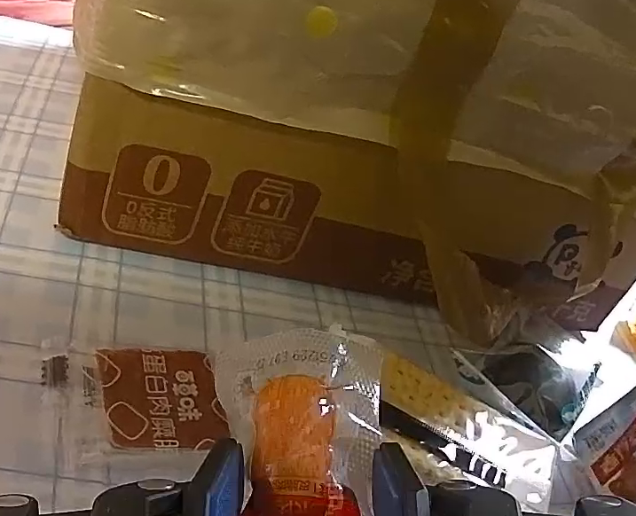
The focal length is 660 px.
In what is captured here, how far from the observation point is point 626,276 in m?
0.309

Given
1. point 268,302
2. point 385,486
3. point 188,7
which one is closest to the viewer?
point 385,486

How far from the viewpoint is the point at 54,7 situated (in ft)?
1.583

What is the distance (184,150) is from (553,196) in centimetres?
14.8

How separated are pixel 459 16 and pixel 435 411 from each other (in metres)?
0.134

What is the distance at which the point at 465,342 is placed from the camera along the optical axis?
0.276m

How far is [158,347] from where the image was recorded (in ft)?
0.723

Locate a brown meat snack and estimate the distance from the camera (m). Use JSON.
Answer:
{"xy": [145, 403], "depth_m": 0.199}

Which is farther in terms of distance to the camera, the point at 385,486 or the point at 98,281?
the point at 98,281

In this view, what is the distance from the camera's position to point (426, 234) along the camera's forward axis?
26.0 centimetres

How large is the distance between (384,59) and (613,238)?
14.3cm

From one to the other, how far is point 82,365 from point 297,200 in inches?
3.88

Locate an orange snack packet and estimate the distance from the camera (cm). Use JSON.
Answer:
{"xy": [296, 444], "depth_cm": 13.3}

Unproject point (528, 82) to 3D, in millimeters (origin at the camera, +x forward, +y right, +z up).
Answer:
(223, 75, 64)

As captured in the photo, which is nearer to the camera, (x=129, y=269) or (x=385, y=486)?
(x=385, y=486)

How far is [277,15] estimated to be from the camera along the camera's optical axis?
19.5 cm

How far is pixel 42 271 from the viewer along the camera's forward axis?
22.5 centimetres

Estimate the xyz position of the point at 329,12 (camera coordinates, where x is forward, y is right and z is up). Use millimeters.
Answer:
(197, 4, 77)

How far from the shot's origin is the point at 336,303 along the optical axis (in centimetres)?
27.4
